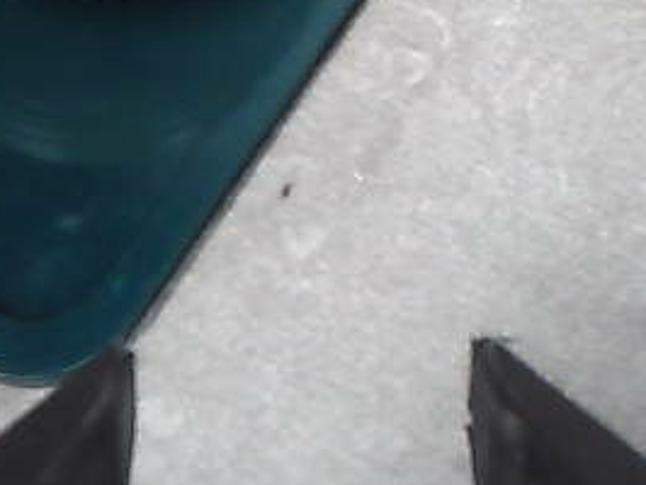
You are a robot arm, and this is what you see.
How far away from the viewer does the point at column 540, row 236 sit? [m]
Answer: 0.262 metres
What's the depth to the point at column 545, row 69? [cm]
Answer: 27.5 centimetres
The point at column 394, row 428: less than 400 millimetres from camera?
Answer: yes
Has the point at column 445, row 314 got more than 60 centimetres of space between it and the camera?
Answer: no
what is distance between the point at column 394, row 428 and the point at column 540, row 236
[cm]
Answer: 5.7 centimetres
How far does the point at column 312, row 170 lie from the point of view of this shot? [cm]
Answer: 26.6 centimetres
